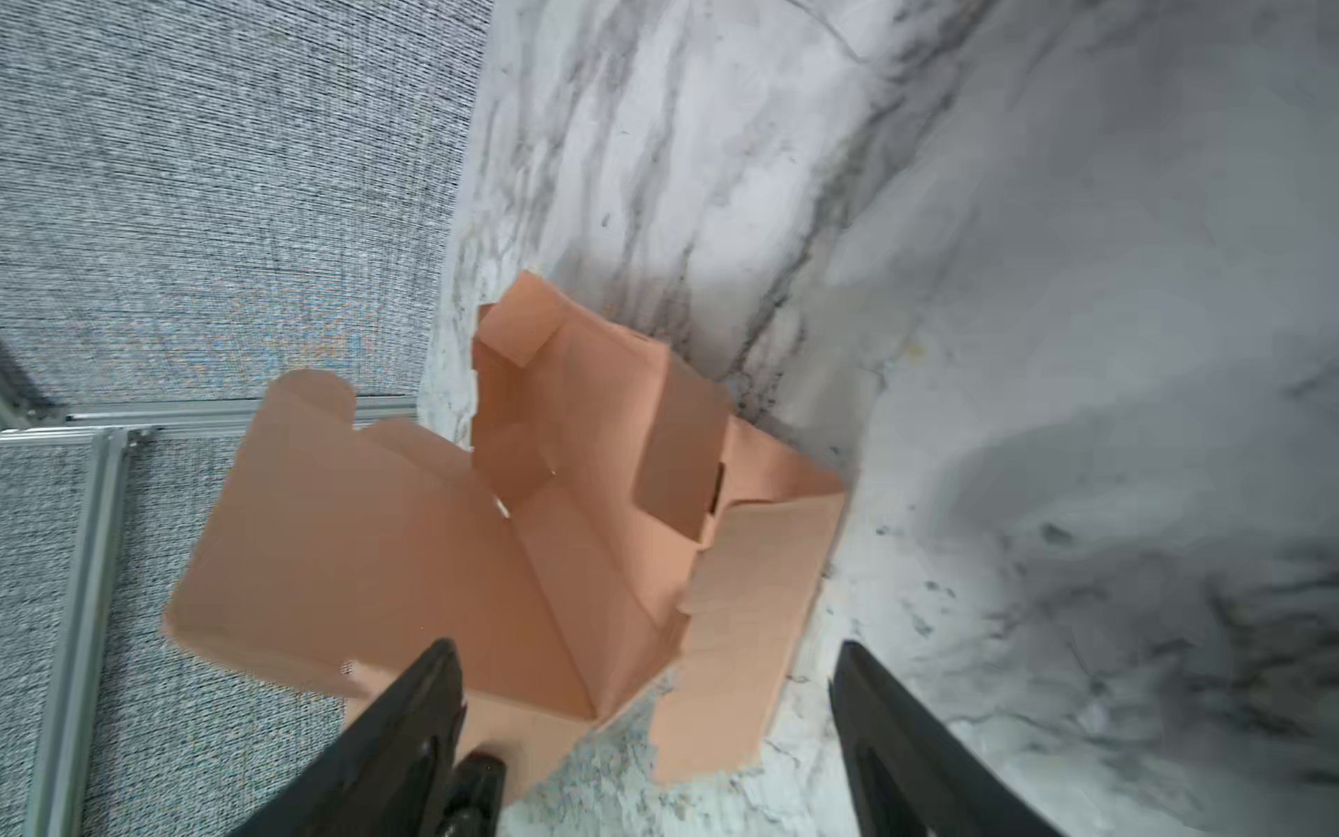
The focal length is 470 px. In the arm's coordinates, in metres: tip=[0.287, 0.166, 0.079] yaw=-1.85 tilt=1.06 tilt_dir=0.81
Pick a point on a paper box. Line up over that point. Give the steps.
Paper box: at (611, 547)
Where the gripper would land: (865, 592)
Gap right in the picture ≈ -0.127 m
Gap up in the picture ≈ -0.021 m (as if seen from straight overhead; perspective puts the point's pixel above the landing spot)
Picture right, in the arm's axes = (cos(yaw), sin(yaw)) = (cos(-1.85), sin(-1.85)) = (-0.276, -0.961)
Picture up, in the arm's axes = (-sin(yaw), cos(yaw)) = (0.961, -0.276)
Move = gap right × picture right + gap up × picture up = -0.127 × (-0.276, -0.961) + (-0.021) × (0.961, -0.276) = (0.015, 0.128) m
Target = tip + move = (0.287, 0.166) + (0.015, 0.128) = (0.302, 0.294) m
Distance to move = √(0.015² + 0.128²) = 0.129 m
Lined up before moving (within 0.02 m)? 0.129 ≥ 0.02, so no
